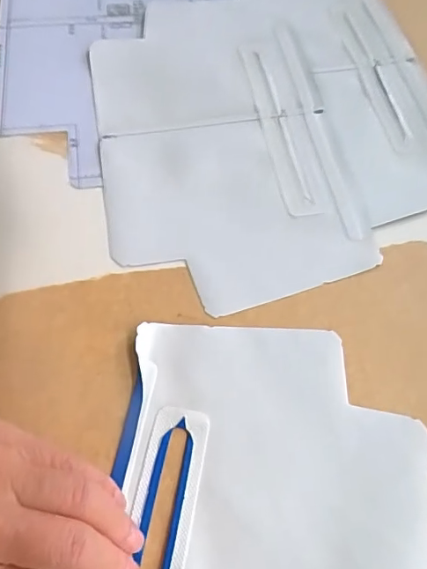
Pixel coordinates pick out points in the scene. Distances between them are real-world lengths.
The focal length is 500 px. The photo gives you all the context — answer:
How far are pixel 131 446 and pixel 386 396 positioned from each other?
0.145m

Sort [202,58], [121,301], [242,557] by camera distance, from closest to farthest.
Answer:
1. [242,557]
2. [121,301]
3. [202,58]

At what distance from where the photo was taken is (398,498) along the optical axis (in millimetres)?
251

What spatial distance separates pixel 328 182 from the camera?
14.04 inches

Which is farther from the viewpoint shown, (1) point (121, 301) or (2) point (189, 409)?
(1) point (121, 301)

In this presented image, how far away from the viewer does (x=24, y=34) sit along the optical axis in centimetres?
42.8

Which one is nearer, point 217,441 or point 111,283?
point 217,441

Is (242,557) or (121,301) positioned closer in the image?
(242,557)

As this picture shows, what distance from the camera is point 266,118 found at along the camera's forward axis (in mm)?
379

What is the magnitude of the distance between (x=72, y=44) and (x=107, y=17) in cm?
4.2

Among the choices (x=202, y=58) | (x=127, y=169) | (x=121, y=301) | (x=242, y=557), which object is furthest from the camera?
(x=202, y=58)

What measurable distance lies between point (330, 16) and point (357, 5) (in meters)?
0.025

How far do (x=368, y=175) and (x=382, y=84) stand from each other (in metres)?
0.102

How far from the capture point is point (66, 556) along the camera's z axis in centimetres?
19.1

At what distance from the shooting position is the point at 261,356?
29.0 centimetres

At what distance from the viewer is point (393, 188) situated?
1.153 ft

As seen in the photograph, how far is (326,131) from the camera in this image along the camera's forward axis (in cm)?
37.7

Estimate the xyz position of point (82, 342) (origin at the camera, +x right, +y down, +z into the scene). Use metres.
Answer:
(-0.077, 0.034, 0.291)

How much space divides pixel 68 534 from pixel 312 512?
12.2 centimetres

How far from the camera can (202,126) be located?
37.4cm

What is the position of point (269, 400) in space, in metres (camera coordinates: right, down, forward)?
(0.031, 0.065, 0.275)

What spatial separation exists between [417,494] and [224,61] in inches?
13.50

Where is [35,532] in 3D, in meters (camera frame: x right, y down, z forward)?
(-0.069, 0.096, 0.191)
